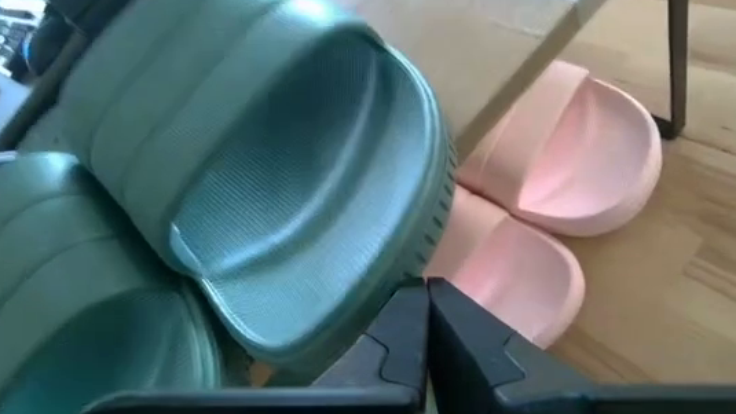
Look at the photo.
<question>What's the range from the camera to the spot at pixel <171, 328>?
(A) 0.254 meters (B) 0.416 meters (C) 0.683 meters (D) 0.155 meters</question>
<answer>D</answer>
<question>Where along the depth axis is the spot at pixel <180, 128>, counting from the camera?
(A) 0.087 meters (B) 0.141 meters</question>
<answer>B</answer>
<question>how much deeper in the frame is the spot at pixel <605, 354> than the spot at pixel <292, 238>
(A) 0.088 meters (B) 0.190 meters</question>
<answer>A</answer>
